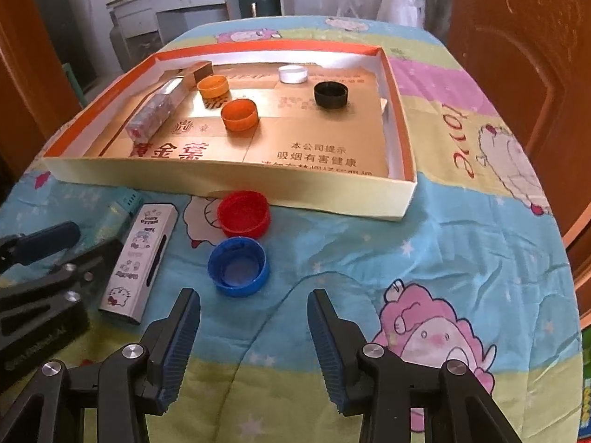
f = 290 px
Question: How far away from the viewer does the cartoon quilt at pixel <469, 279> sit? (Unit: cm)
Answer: 12.7 centimetres

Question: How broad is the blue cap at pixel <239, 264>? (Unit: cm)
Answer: 3.0 centimetres

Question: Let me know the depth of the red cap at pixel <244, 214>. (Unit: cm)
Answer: 17.1 centimetres

